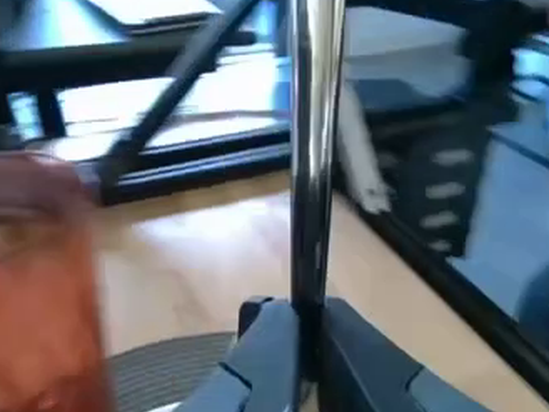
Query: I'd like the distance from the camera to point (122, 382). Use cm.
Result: About 33.6 cm.
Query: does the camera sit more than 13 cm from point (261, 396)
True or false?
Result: False
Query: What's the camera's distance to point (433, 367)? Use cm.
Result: Close to 34.8 cm.
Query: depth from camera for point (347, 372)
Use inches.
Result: It's about 3.0 in away.
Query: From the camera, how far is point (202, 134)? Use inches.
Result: It's 24.2 in away.
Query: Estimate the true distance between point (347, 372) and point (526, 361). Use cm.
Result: Approximately 31.7 cm.
